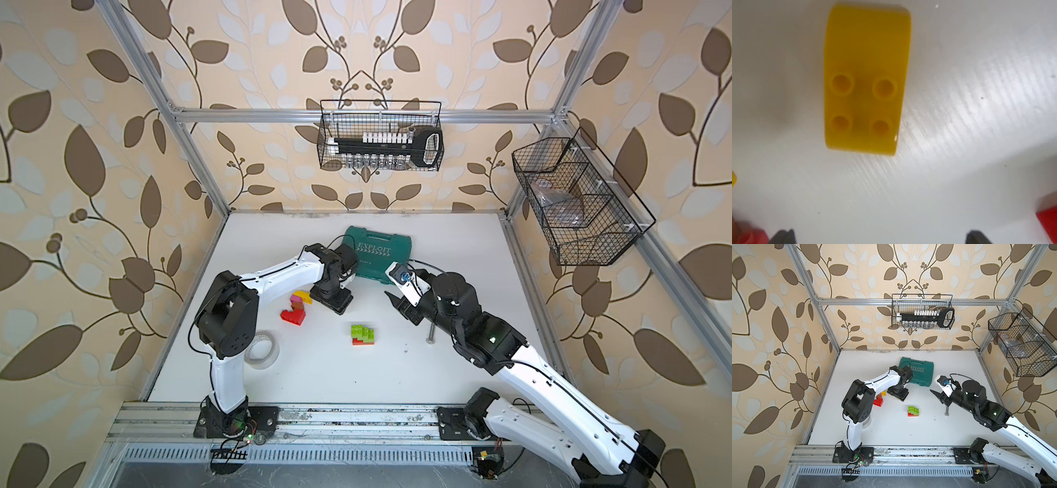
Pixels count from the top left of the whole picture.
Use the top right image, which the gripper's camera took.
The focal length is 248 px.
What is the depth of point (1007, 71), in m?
0.109
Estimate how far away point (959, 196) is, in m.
0.140
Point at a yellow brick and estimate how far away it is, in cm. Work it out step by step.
Position in the image: (867, 77)
Edges: (824, 73), (905, 83)
Span in the image = √((905 − 824)² + (83 − 73)²) = 82 px
Actual span ≈ 3.1 cm
Depth = focal length × actual span / span in the image = 248 × 3.1 / 82 = 9.4 cm
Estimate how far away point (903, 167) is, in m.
0.133
